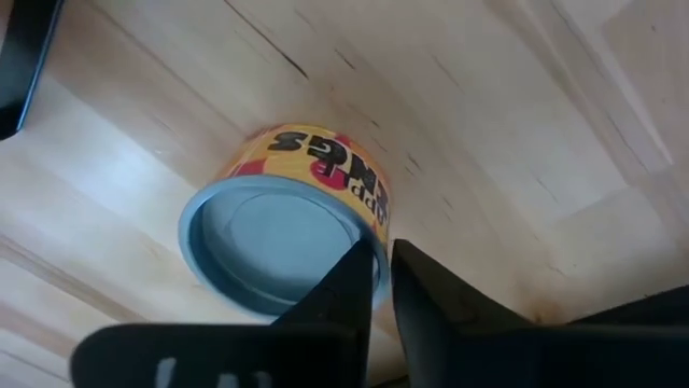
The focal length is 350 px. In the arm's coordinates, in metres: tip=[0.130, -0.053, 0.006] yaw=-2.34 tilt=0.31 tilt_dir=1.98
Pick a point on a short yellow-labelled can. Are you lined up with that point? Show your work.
Short yellow-labelled can: pixel (286, 233)
Going straight down, the gripper lands at: (385, 209)
Offset right in the picture: about -0.031 m
Offset up in the picture: about 0.002 m
Picture right, in the arm's axes = (cos(yaw), sin(yaw)) = (cos(-2.34), sin(-2.34)) = (-0.696, -0.718)
Picture up, in the arm's axes = (-sin(yaw), cos(yaw)) = (0.718, -0.696)
Move = offset right * picture right + offset up * picture up = -0.031 * (-0.696, -0.718) + 0.002 * (0.718, -0.696) = (0.023, 0.021) m
Goal = tip + move = (0.130, -0.053) + (0.023, 0.021) = (0.153, -0.032) m
Distance to move = sqrt(0.023^2 + 0.021^2) = 0.031 m
Lined up (within 0.02 m)? 0.031 >= 0.02, so no
